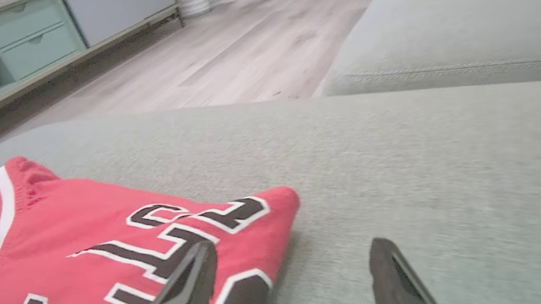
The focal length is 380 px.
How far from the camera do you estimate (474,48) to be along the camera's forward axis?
1.539 feet

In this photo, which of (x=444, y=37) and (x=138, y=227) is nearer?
(x=138, y=227)

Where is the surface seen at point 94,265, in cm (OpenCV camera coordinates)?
(-7.6, 4.9, 16.2)

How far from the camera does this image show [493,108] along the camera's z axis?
268mm

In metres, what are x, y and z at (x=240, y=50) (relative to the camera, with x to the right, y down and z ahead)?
(-0.150, -0.505, 2.076)

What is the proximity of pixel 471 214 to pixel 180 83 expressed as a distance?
1768 mm

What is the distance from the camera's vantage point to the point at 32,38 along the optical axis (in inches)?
78.24

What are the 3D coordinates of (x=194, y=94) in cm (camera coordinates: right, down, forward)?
(-31.7, -23.2, 167.6)

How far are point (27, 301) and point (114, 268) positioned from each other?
0.133ft

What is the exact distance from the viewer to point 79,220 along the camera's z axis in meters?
0.197

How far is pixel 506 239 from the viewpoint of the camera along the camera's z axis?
0.158 meters

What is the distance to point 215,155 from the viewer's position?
0.303 meters

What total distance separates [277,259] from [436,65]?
407 millimetres

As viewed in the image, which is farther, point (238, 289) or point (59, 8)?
point (59, 8)

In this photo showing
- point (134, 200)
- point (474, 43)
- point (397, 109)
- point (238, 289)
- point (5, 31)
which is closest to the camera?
point (238, 289)

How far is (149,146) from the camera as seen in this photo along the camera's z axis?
0.357 m

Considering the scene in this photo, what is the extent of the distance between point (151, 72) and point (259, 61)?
0.645m

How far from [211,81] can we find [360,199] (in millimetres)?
1622

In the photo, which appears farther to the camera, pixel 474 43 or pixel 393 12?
pixel 393 12

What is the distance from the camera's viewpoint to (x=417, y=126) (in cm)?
26.8

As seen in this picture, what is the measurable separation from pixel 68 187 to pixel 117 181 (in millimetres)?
69

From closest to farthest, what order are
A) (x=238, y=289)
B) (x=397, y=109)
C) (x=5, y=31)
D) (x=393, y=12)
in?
(x=238, y=289), (x=397, y=109), (x=393, y=12), (x=5, y=31)

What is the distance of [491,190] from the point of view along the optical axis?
0.187 metres
